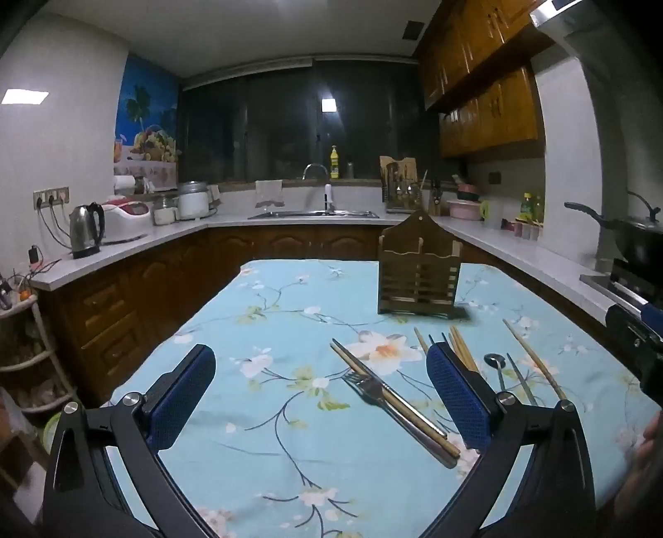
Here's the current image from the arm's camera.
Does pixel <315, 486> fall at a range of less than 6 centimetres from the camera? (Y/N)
N

